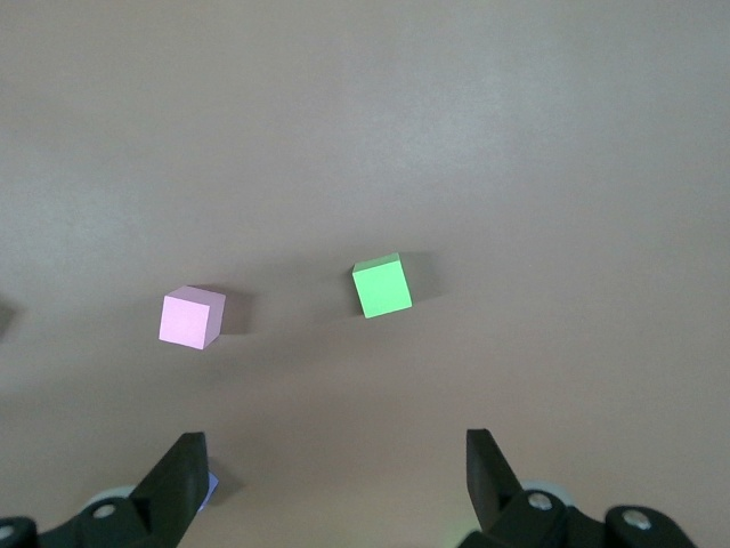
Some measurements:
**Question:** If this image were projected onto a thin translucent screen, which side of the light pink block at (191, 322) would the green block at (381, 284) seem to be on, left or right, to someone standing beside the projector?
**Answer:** right

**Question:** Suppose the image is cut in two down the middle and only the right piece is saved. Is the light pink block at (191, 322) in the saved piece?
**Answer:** no

